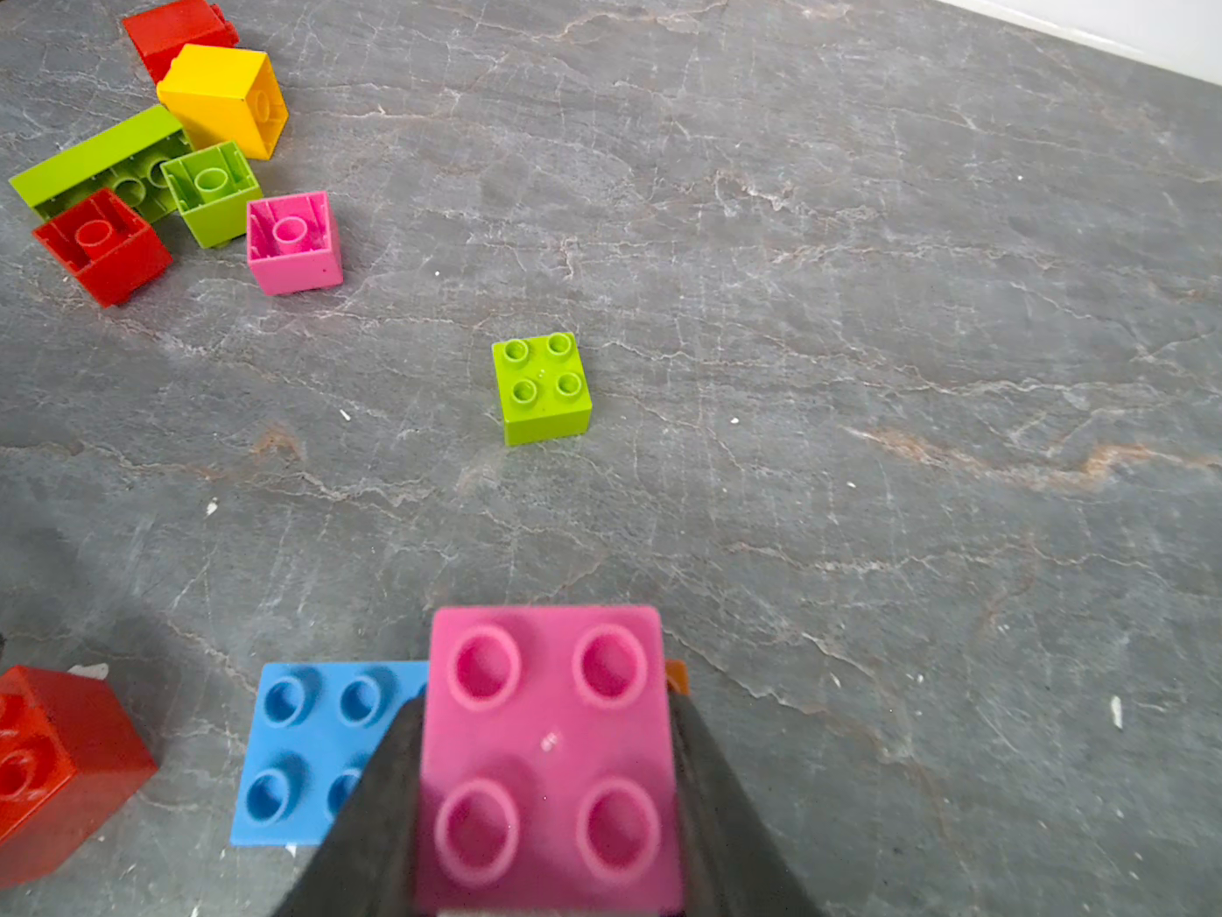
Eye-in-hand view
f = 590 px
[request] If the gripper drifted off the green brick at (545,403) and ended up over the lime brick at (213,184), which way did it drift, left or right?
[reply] left
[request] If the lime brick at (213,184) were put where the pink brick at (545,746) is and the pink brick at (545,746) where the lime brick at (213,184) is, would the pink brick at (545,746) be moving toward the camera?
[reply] no
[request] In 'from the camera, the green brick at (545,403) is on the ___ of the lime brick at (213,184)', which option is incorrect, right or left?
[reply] left
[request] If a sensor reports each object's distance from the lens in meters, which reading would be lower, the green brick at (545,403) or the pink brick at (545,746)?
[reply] the pink brick
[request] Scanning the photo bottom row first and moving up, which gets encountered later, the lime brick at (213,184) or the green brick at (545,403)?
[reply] the lime brick
